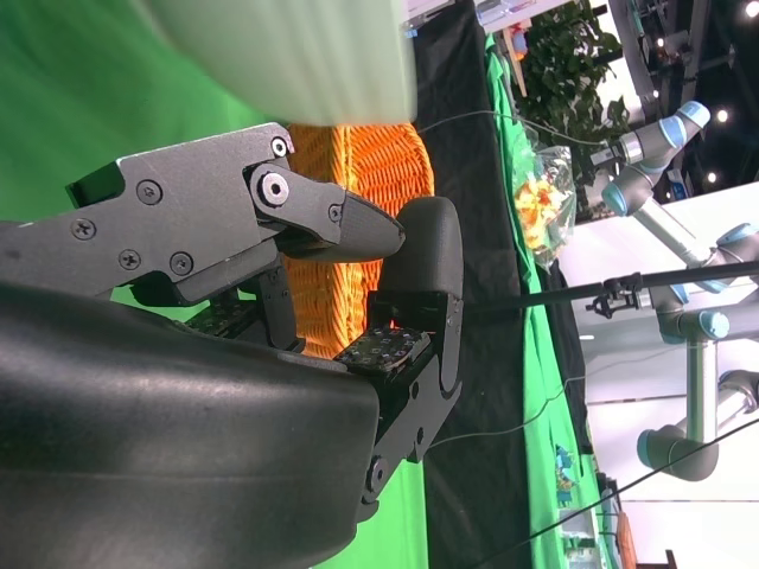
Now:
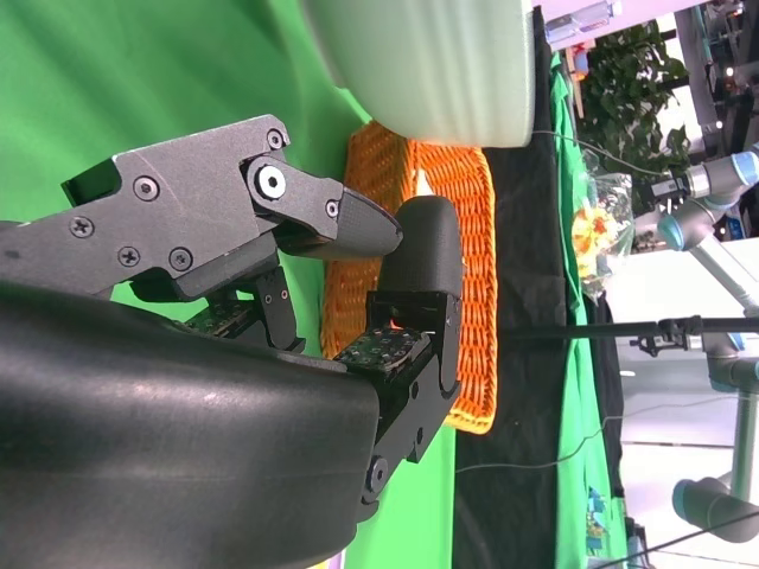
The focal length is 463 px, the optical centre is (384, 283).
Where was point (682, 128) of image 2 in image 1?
[620, 99]
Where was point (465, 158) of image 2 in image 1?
[401, 141]
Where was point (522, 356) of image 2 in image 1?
[482, 329]
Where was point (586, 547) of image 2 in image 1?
[557, 500]
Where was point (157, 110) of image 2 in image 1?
[85, 114]
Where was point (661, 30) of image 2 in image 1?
[592, 6]
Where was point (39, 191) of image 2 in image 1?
out of view
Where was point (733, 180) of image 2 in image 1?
[663, 144]
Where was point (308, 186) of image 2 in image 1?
moved
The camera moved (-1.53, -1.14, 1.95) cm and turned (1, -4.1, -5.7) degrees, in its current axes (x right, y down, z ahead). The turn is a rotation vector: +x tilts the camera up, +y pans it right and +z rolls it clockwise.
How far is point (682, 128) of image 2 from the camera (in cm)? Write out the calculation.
In image 1: (620, 99)
Lens distortion: small
Without the rotation = (620, 99) rotated by (-1, 4.1, 5.7) degrees = (679, 128)
Parallax in x = 679 - 682 = -3 px, too small to triangulate
Depth by eye: about 409.6 cm
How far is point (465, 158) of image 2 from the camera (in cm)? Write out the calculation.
In image 1: (401, 141)
Lens distortion: small
Without the rotation = (401, 141) rotated by (-1, 4.1, 5.7) degrees = (448, 153)
Parallax in x = 448 - 465 = -17 px
Pixels from centre = 448 - 384 = 64 px
Depth = (focal length * move right - pixels from centre * move ahead) / parallax = (463 * (-1.53) - 64 * 1.95) / (-17) = (-708.39 - 124.8) / (-17) = -833.19 / (-17) = 49.0 cm
